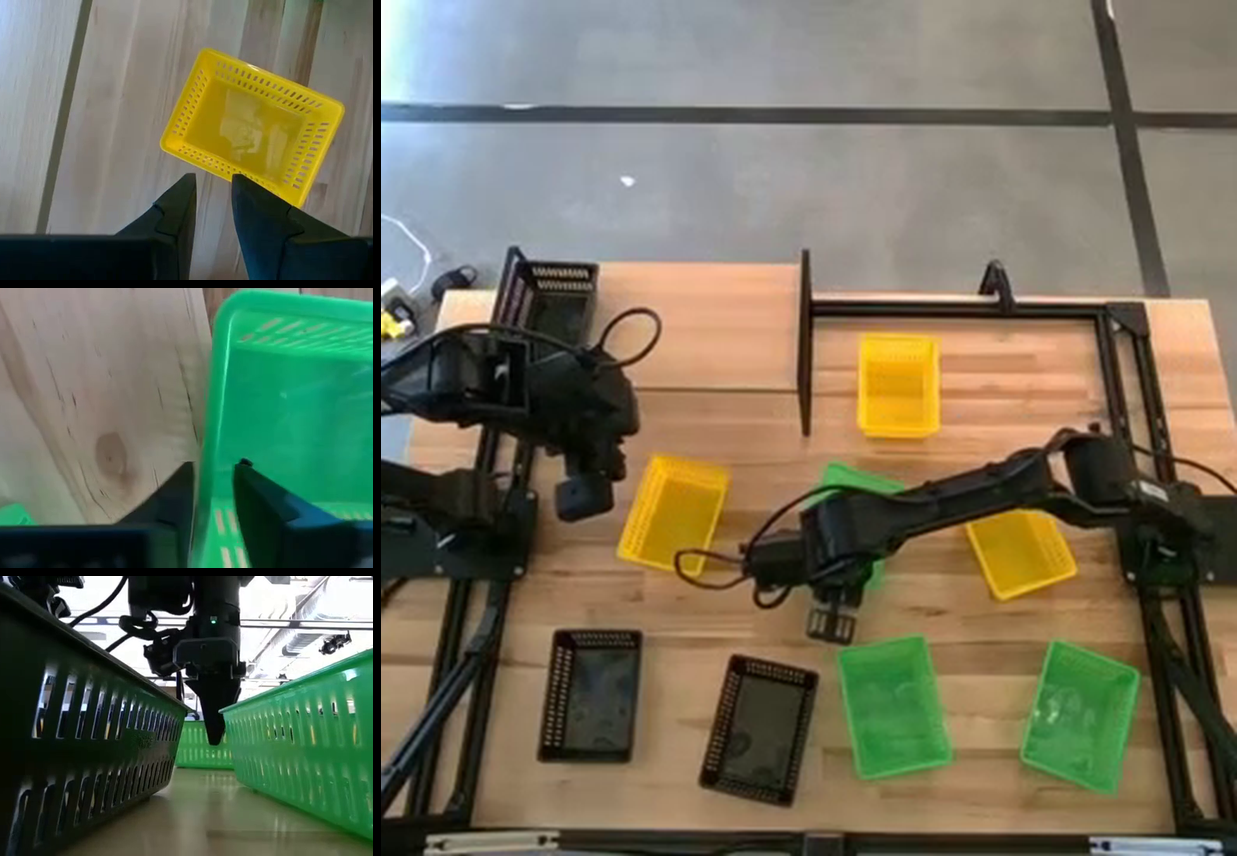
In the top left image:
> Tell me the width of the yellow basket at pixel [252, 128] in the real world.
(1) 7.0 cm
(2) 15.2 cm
(2)
